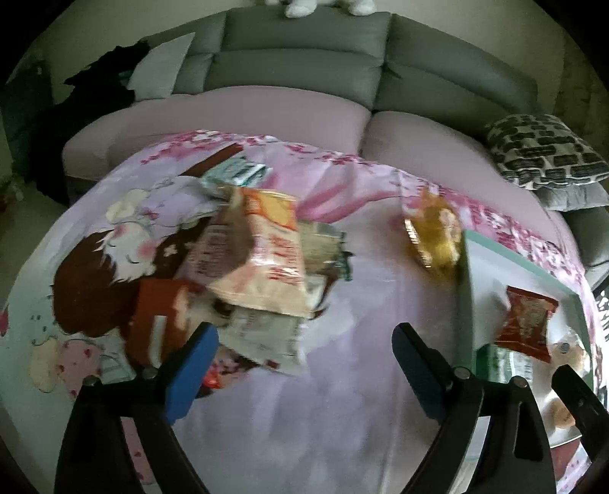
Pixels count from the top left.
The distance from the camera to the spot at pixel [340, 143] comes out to 0.437 m.
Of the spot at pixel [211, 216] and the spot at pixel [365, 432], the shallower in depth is the spot at pixel [365, 432].
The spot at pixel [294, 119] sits 0.476 m from the camera.
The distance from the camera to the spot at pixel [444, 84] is 0.583 m.
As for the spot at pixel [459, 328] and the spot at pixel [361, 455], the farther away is the spot at pixel [459, 328].
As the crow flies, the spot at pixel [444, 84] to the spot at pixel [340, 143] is 0.666 m.
